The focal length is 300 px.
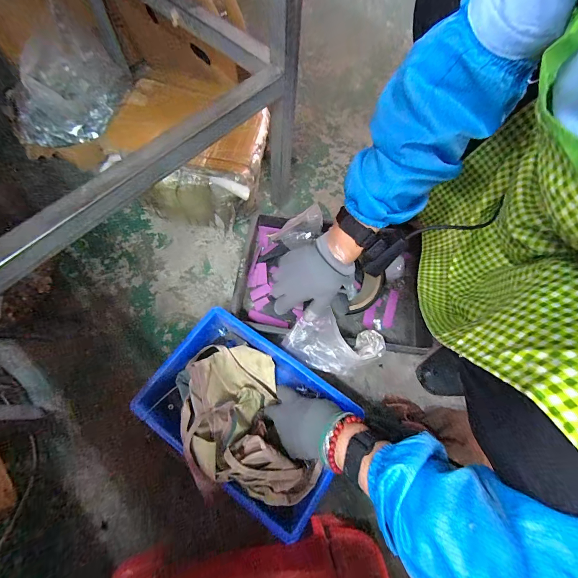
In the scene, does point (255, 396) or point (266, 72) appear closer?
point (266, 72)

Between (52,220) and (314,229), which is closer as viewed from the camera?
(52,220)

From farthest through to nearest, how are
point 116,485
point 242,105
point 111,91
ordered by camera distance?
1. point 111,91
2. point 116,485
3. point 242,105

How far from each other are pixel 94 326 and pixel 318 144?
0.672 meters

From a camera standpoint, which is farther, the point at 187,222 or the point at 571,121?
the point at 187,222

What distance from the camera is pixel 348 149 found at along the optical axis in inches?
30.48

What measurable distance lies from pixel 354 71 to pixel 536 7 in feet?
2.820

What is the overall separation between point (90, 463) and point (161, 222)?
0.462 meters

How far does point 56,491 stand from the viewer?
0.460 meters

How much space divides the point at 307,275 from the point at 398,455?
26.6 centimetres

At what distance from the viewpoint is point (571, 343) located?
0.632ft

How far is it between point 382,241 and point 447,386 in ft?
0.999

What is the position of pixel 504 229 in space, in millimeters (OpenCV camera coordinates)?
(283, -78, 389)

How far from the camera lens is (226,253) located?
2.097ft

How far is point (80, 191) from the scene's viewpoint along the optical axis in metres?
0.323

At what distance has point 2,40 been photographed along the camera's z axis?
2.039 feet

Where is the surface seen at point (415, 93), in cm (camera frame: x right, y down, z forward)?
(12.3, -18.9, 28.8)

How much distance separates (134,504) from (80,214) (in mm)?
439

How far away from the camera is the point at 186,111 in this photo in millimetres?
570

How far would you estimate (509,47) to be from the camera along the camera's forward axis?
23.4 cm

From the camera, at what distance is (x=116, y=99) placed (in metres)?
0.675

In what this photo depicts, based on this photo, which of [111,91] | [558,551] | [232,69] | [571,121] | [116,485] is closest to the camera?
[558,551]

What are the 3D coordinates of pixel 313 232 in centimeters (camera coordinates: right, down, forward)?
(5.1, -11.9, 61.9)
